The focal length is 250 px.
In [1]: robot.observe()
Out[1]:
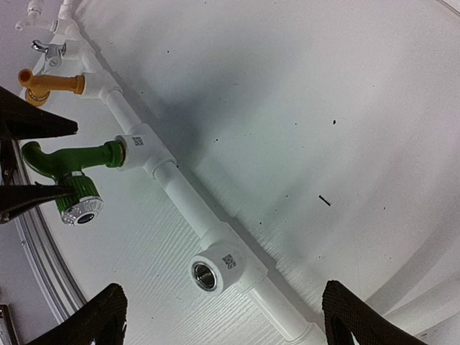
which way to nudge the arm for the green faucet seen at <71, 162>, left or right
left

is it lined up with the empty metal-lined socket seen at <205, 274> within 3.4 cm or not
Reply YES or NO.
NO

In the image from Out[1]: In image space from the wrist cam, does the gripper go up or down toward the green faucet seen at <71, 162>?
up

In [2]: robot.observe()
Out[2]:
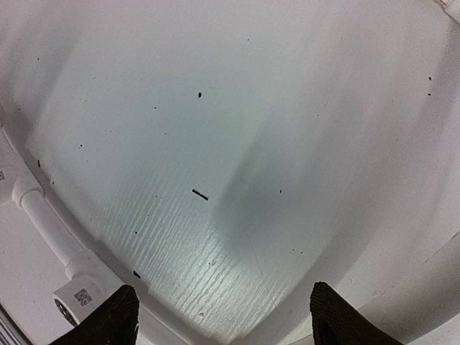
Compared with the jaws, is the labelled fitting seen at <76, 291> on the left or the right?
left

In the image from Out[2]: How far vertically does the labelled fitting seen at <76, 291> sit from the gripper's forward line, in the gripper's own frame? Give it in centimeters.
4.6 down

